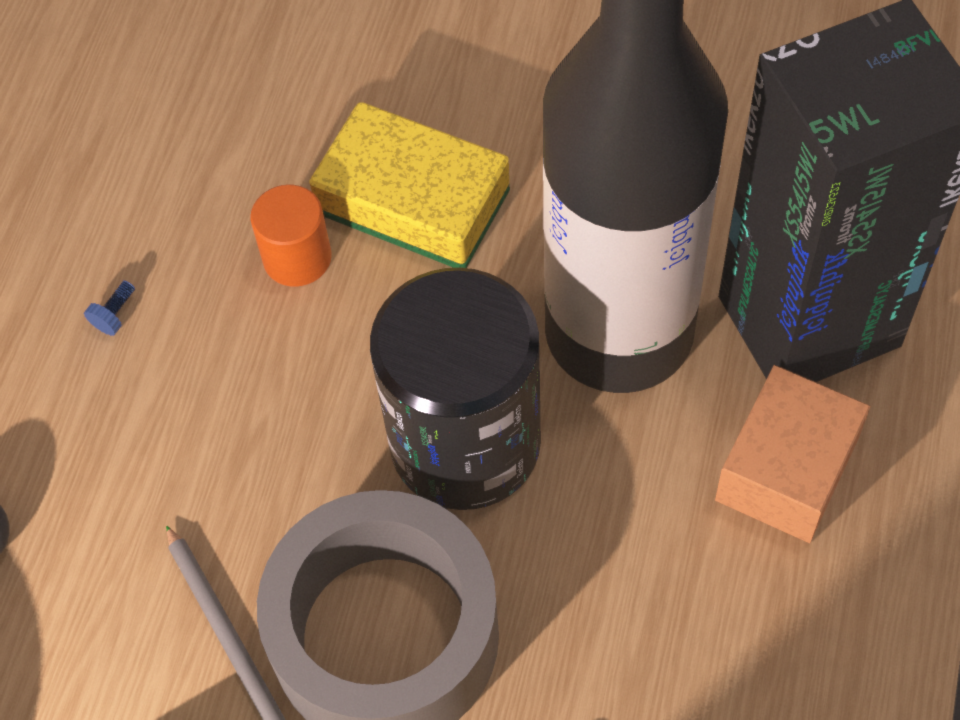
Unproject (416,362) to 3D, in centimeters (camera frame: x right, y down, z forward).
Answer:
(-2.7, 0.1, 72.7)

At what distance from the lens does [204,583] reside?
2.597 feet

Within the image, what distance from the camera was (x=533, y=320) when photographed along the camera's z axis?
29.03 inches

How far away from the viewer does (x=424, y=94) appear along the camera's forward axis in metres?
0.930

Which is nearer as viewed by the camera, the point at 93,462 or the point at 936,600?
the point at 936,600

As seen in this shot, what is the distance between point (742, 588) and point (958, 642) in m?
0.100

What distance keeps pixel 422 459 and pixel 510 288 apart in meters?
0.089

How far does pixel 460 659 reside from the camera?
2.389 feet

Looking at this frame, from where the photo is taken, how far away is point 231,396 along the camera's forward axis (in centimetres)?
84.7

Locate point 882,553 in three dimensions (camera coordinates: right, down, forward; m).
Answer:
(0.189, 0.091, 0.794)

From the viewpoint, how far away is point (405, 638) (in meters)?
0.784

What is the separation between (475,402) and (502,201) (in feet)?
0.663

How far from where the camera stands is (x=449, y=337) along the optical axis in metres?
0.732

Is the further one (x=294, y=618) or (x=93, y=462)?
(x=93, y=462)

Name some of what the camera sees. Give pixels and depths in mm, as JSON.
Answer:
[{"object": "cylinder", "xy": [291, 235], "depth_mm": 839}]

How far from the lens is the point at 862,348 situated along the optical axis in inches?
32.46

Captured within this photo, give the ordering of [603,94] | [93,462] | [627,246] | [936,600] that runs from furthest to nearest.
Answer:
[93,462], [936,600], [627,246], [603,94]

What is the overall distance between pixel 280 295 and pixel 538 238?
137mm
